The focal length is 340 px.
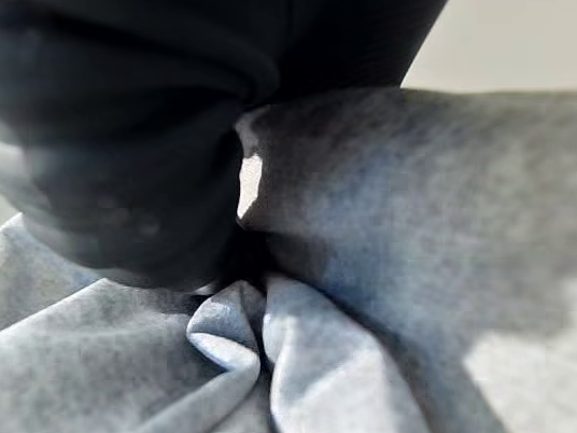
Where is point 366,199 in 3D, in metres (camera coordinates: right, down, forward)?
(0.017, -0.004, 0.077)

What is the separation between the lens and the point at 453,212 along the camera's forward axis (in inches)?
2.61

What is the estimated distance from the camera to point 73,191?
0.052 meters

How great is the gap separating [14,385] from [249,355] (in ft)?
0.175

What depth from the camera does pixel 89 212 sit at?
0.187 feet

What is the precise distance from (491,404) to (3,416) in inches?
3.78

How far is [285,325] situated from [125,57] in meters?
0.056

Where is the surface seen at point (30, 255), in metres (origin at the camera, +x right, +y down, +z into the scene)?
(-0.073, 0.011, 0.089)

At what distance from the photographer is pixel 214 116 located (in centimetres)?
6.1

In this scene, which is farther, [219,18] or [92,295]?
[92,295]

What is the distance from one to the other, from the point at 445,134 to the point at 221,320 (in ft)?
0.191

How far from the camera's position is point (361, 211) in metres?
0.078

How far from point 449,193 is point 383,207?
1.3 centimetres

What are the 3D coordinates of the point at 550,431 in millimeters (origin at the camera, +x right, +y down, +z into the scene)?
(41, 34, 55)

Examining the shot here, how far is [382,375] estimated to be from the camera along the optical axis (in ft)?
0.222

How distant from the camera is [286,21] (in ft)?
0.209

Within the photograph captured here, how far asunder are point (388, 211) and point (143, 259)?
53 millimetres

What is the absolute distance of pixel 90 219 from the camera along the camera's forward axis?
0.059 m

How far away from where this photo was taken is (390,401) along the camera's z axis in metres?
0.064
